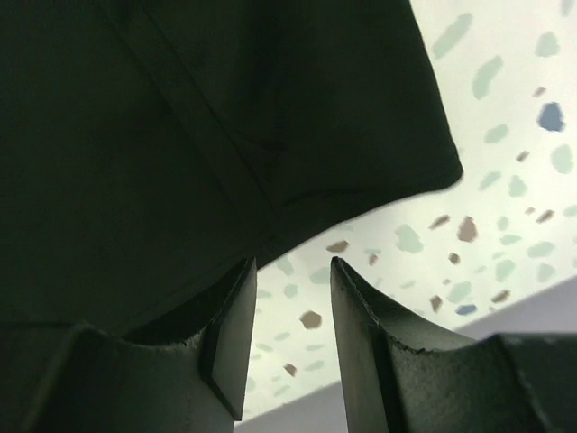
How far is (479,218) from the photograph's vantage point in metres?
0.209

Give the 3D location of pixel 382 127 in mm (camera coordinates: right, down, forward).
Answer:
(40, -43, 163)

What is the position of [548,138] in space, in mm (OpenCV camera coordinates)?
(132, -44, 183)

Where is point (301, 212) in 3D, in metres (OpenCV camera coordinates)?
(0.003, -0.005, 0.187)

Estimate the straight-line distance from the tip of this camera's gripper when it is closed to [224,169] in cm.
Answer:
5.5

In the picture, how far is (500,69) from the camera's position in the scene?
15.7 cm

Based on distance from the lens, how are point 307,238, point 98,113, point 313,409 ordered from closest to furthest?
point 98,113 → point 307,238 → point 313,409

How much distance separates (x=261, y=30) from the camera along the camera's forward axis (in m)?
0.133

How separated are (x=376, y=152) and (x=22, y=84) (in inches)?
5.79

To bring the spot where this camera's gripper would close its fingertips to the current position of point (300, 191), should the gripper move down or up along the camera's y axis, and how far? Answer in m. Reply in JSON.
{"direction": "up", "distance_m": 0.033}

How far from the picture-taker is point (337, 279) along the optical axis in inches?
5.19

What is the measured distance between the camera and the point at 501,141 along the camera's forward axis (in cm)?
18.0

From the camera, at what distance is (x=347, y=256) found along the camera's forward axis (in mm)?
212

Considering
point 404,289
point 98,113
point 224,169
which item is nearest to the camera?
point 98,113

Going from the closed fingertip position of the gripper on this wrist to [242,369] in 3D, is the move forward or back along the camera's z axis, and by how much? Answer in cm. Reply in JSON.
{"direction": "back", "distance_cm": 3.7}

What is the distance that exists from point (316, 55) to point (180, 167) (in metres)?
0.077

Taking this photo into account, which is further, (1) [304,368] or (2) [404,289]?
(1) [304,368]

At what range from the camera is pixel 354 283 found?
0.373ft

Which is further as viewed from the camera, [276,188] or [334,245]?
[334,245]

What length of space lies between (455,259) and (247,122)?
160 mm

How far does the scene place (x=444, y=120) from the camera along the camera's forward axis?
166 mm

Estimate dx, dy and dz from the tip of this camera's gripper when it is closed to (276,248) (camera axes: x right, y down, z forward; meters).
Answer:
(-0.009, -0.003, 0.049)

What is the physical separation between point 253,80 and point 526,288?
0.801 feet

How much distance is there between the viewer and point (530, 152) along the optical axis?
187 mm

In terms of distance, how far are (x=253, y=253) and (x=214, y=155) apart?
62 millimetres

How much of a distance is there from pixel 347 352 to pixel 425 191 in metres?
0.115

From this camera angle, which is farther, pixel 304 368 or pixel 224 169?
pixel 304 368
